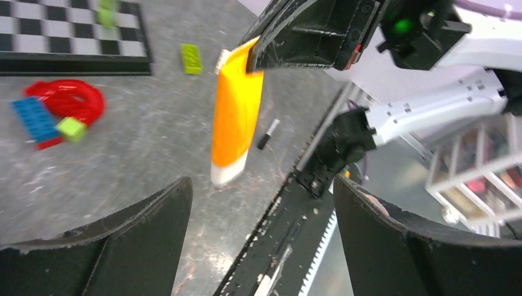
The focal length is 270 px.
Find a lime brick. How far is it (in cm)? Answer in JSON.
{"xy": [71, 126], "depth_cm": 39.2}
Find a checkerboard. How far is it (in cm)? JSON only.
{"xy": [51, 28], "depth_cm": 43.5}
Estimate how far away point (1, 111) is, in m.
0.39
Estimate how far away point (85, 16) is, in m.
0.47
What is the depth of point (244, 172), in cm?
50.4
